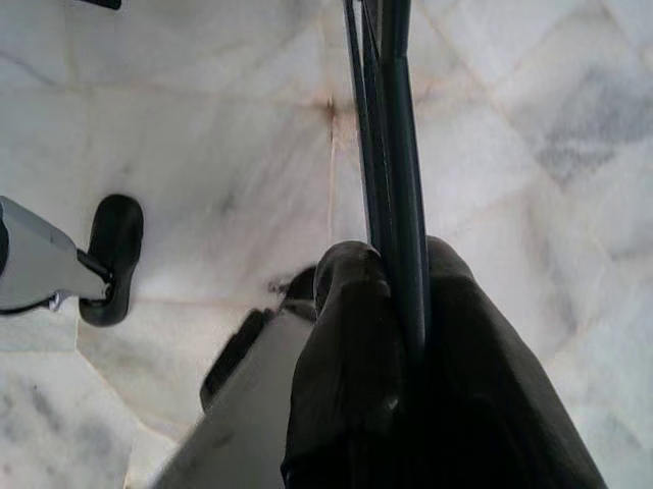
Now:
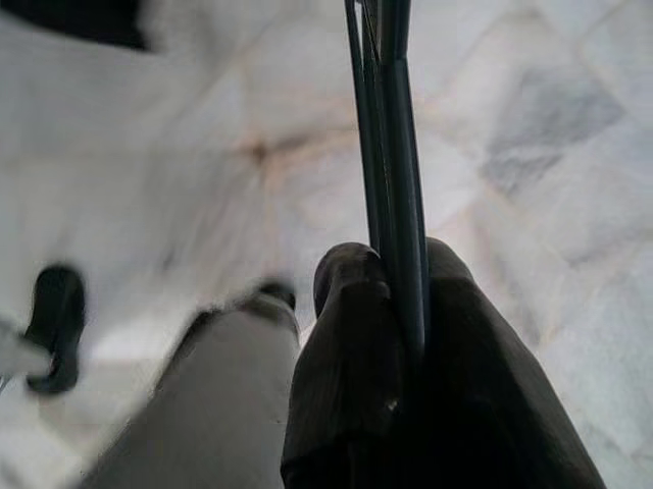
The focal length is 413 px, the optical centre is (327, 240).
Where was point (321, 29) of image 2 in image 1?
out of view
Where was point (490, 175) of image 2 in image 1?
[547, 162]
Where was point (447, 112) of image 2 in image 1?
[512, 96]
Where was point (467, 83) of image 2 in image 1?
[535, 71]
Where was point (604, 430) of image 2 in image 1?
[627, 427]
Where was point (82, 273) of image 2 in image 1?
[141, 205]
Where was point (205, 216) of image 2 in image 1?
[270, 165]
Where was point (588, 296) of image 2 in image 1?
[625, 293]
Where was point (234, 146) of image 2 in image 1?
[307, 100]
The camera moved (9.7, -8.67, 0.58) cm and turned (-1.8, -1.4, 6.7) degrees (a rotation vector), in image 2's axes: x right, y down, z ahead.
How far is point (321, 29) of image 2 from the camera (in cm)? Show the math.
In image 1: out of view, so can't triangulate
Estimated depth ≈ 61.3 cm
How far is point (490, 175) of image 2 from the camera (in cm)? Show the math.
In image 1: (547, 162)
Lens distortion: small
With the camera's turn undone = (547, 162) rotated by (1.8, 1.4, -6.7) degrees = (550, 121)
Disparity in x = 550 - 490 = 60 px
Pixels from centre = 550 - 327 = 223 px
Depth = (focal length * move right - pixels from centre * move ahead) / disparity = (413 * 9.7 - 223 * 0.58) / 60 = (4006.1 - 129.34) / 60 = 3876.76 / 60 = 64.6 cm
